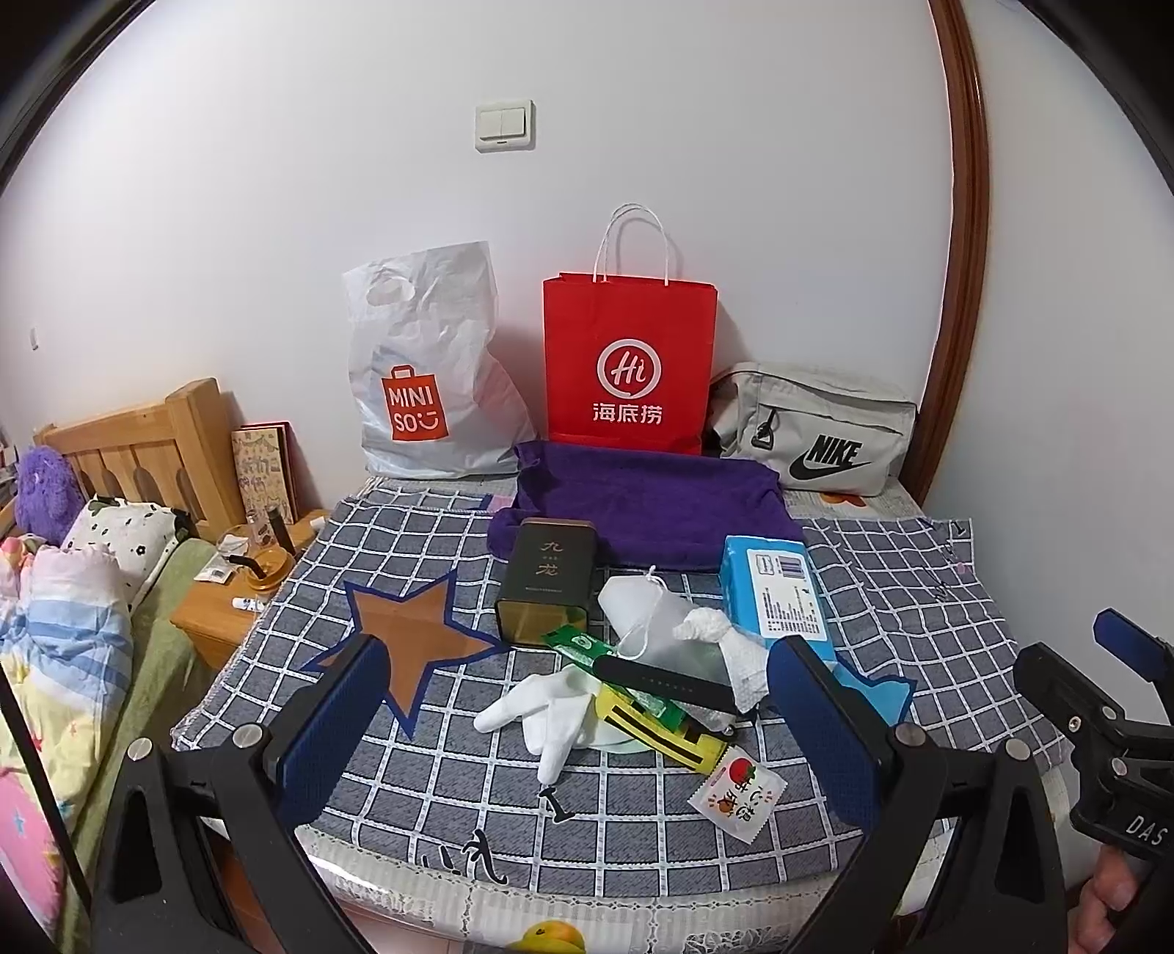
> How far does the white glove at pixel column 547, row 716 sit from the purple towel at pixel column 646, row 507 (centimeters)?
About 34.0 cm apart.
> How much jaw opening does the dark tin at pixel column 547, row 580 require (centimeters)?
It's about 7.9 cm across.
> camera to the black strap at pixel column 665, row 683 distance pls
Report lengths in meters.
0.310 m from the camera.
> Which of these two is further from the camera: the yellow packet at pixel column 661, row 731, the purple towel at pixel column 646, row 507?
The purple towel sits farther back.
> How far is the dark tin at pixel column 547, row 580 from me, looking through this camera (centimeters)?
Roughly 38.8 cm from the viewpoint.
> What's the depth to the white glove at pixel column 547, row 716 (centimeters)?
Estimated at 30.4 cm.
